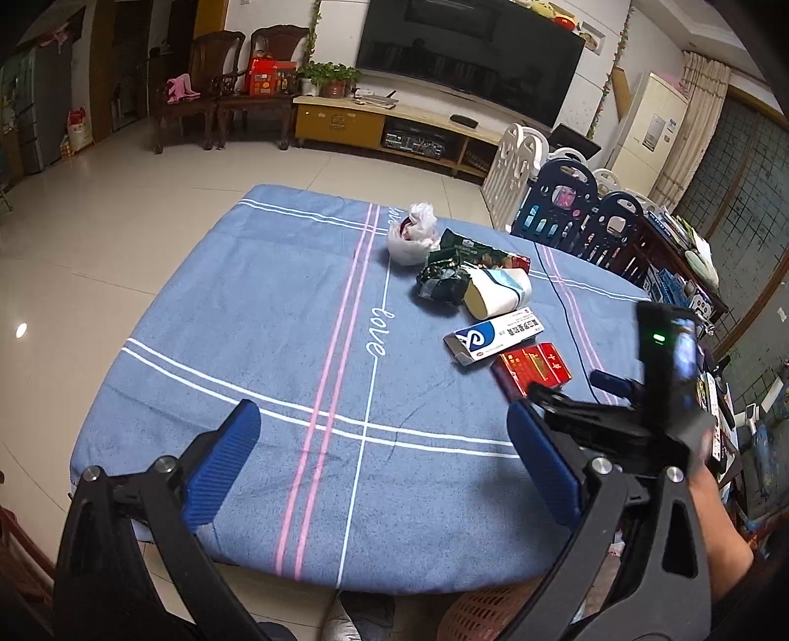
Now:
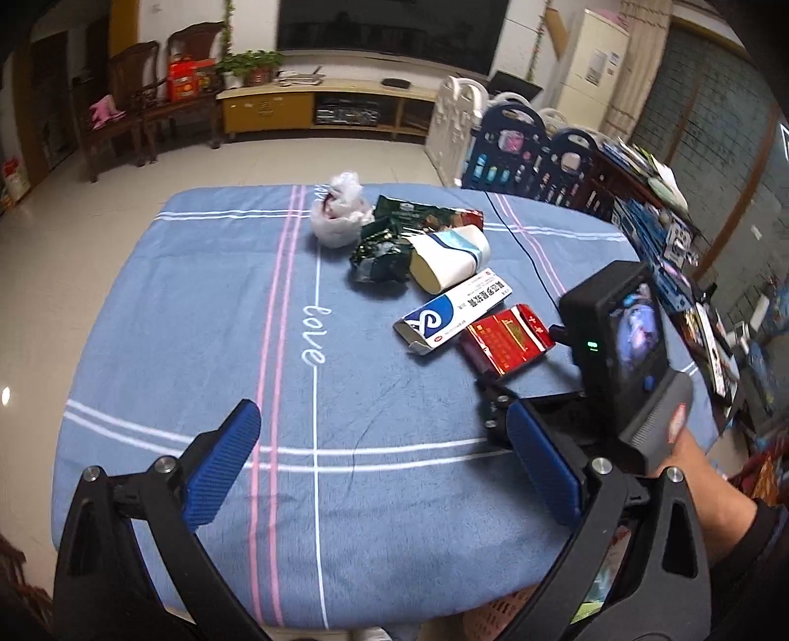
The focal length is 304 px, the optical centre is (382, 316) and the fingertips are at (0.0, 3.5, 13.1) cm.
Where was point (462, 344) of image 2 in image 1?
[495, 367]
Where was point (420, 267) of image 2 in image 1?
[473, 295]
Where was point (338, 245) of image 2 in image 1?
[407, 263]
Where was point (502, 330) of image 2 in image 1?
[528, 361]
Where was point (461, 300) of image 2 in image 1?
[502, 328]
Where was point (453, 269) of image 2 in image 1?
[500, 302]
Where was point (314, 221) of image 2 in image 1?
[391, 239]
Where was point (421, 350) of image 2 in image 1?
[464, 361]
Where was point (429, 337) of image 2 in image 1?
[472, 351]
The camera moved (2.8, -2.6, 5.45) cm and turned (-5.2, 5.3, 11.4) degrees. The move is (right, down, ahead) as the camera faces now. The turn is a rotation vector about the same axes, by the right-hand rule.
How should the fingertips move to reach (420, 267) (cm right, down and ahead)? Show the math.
Same point in image 1: (473, 295)
Lens distortion: too large to triangulate
Depth by eye ≈ 30.6 cm
Right of the camera ≈ 3.9 cm
Down from the camera ≈ -5.1 cm
From the fingertips = (right, down, depth) - fingertips = (3.9, -5.1, 30.6) - (0.0, 3.5, 13.1) = (3.9, -8.6, 17.5) cm
Would the fingertips close on that exact spot? no
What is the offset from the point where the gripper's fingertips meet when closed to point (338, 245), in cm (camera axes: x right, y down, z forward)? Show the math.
Same point in image 1: (407, 263)
Lens distortion: too large to triangulate
Depth by eye ≈ 33.3 cm
Right of the camera ≈ -5.0 cm
Down from the camera ≈ -8.0 cm
From the fingertips = (right, down, depth) - fingertips = (-5.0, -8.0, 33.3) - (0.0, 3.5, 13.1) = (-5.0, -11.5, 20.2) cm
Would the fingertips close on that exact spot? no
